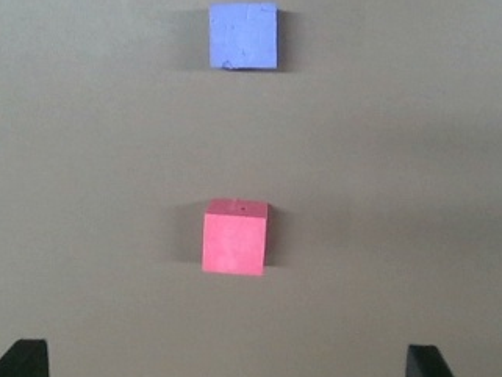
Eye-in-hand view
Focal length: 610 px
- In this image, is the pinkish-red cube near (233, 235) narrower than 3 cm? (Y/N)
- N.
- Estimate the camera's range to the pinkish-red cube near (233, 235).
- 59 cm.
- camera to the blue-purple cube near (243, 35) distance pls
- 56 cm.
